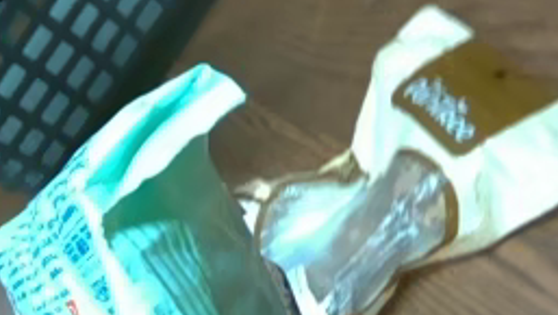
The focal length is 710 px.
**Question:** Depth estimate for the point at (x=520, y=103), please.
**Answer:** About 37.4 centimetres.

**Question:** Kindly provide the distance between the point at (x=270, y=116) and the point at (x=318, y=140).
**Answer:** About 5.7 centimetres.

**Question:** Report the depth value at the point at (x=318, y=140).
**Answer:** About 48.1 centimetres.

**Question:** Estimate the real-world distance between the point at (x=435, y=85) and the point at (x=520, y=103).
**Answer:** About 4.6 centimetres.

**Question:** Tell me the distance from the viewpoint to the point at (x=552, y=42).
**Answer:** About 40.6 centimetres.

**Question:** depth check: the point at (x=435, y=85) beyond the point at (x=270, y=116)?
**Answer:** No.

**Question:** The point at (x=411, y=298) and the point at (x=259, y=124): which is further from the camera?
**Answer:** The point at (x=259, y=124).

